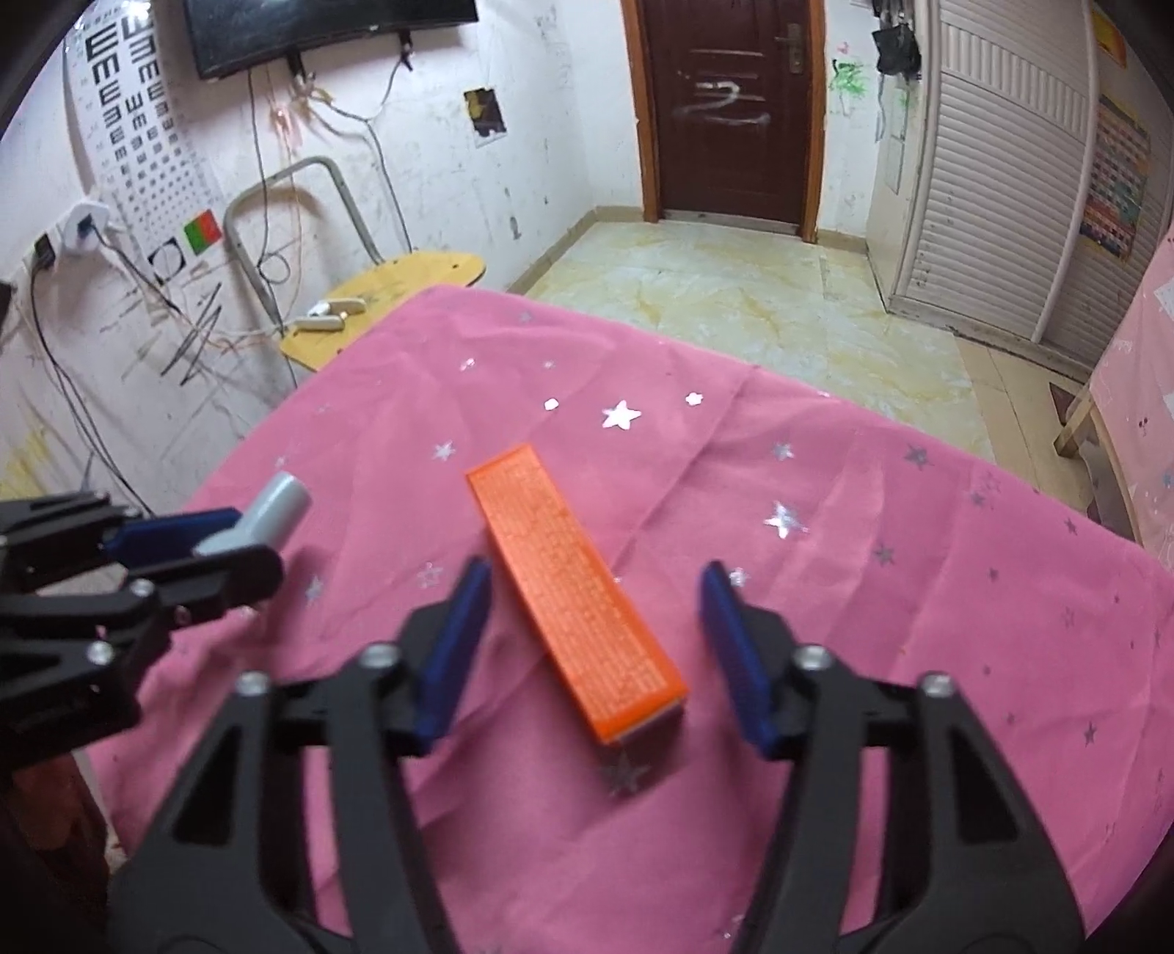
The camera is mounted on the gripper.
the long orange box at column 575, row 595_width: 0.024 meters
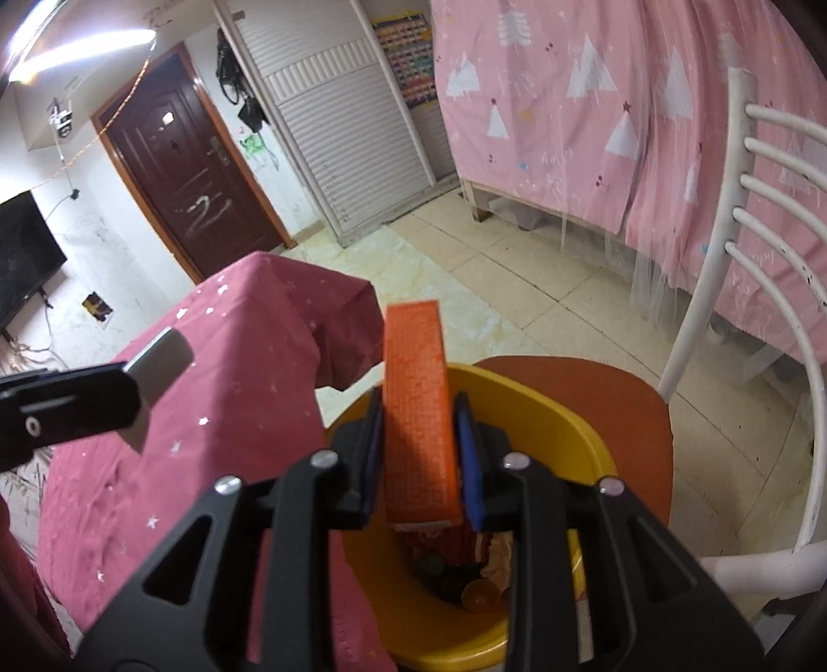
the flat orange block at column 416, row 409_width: 0.023 meters
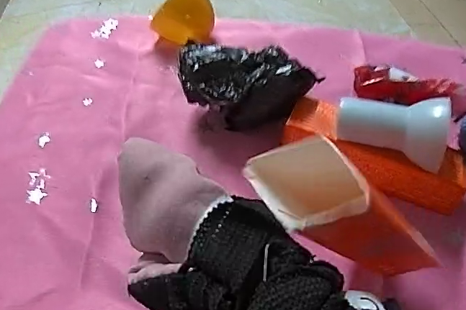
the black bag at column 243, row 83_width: 0.041 meters
